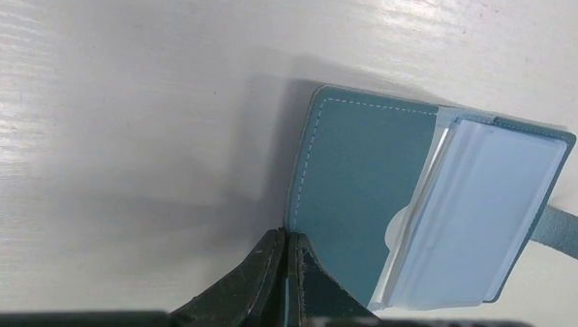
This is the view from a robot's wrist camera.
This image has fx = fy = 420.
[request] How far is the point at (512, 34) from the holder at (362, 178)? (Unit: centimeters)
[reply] 9.2 cm
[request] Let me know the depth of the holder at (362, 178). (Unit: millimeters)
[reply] 156 mm
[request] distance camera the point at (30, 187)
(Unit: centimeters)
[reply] 13.1 cm
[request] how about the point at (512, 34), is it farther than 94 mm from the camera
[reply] Yes
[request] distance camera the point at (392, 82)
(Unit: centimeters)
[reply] 16.4 cm
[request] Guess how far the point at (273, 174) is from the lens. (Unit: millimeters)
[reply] 160 mm
